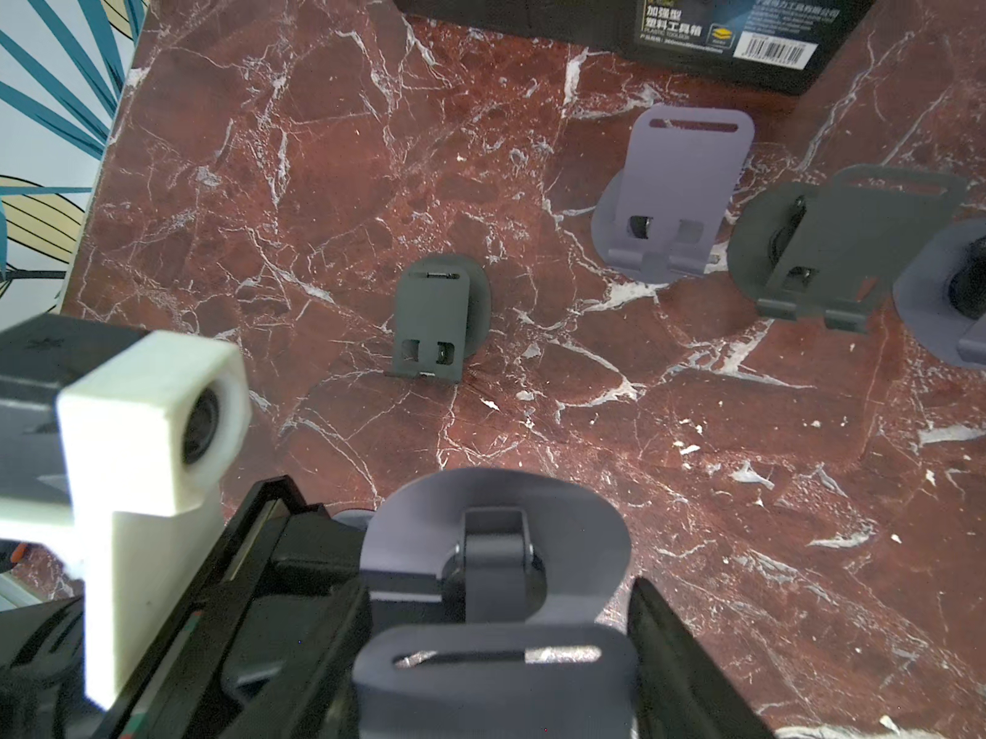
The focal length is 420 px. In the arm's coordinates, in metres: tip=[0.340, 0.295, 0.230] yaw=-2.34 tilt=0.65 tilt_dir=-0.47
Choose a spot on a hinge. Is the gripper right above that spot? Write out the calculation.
Hinge: pixel (493, 552)
Where the gripper would land: (497, 601)
Offset right in the picture: about -0.003 m
Offset up in the picture: about 0.006 m
Picture right, in the arm's axes = (cos(yaw), sin(yaw)) = (cos(-2.34), sin(-2.34)) = (-0.696, -0.718)
Picture up, in the arm's axes = (-sin(yaw), cos(yaw)) = (0.718, -0.696)
Move = offset right * picture right + offset up * picture up = -0.003 * (-0.696, -0.718) + 0.006 * (0.718, -0.696) = (0.006, -0.002) m
Goal = tip + move = (0.340, 0.295) + (0.006, -0.002) = (0.346, 0.293) m
Length of the move = sqrt(0.006^2 + (-0.002)^2) = 0.006 m
Lined up (within 0.02 m)? 0.006 < 0.02, so yes
